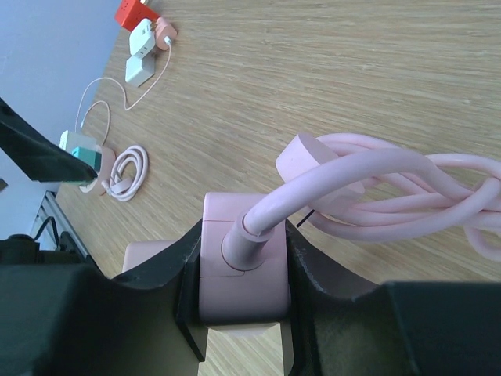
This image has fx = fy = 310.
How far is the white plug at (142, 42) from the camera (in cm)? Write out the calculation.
True size ≈ 7.1 cm
Endpoints: (142, 20), (142, 58)
Size in pixels = 58 − 20 = 38 px
Depth = focal length × true size / size in pixels = 310 × 7.1 / 38 = 57.9 cm
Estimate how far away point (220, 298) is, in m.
0.073
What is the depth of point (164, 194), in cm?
48.2
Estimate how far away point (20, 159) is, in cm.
26.1
